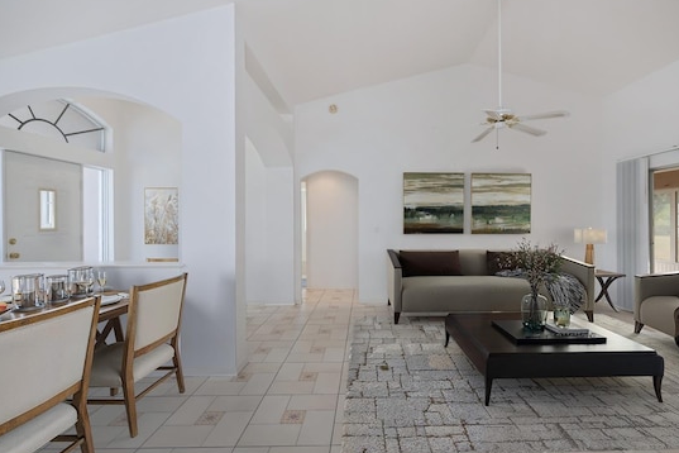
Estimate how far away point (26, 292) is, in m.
2.357
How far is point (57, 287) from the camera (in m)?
2.547
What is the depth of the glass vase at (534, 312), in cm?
321.5
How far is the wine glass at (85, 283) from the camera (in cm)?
272.0
